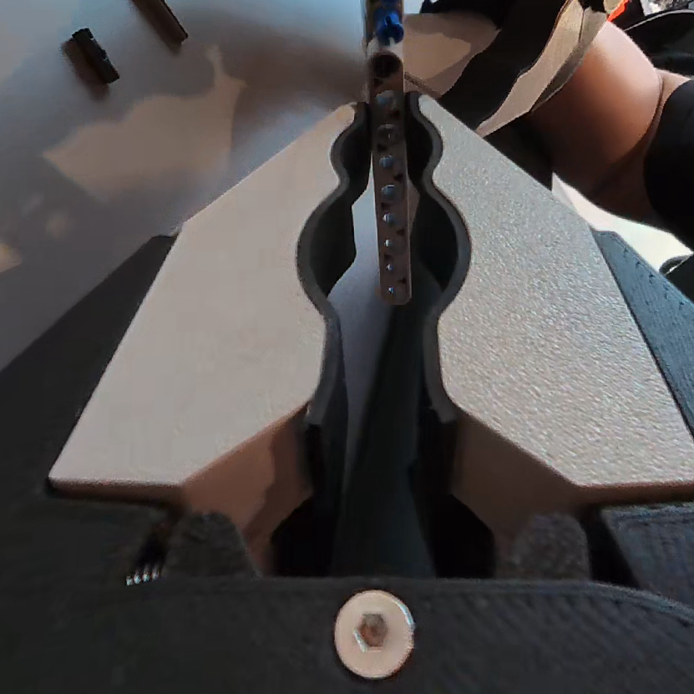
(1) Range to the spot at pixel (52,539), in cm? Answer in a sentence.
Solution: The distance from the camera to the spot at pixel (52,539) is 6.9 cm.
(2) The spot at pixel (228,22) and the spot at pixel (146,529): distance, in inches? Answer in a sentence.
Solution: The real-world distance between the spot at pixel (228,22) and the spot at pixel (146,529) is approximately 8.2 in.
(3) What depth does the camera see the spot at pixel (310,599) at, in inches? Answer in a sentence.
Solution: The spot at pixel (310,599) appears at a camera distance of 2.4 in.
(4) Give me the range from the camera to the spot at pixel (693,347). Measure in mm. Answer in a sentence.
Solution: The spot at pixel (693,347) appears at a camera distance of 78 mm.
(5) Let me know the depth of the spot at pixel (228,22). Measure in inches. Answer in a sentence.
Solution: From the lens, the spot at pixel (228,22) is about 8.9 in away.
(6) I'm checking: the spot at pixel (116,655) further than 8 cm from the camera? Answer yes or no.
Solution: No
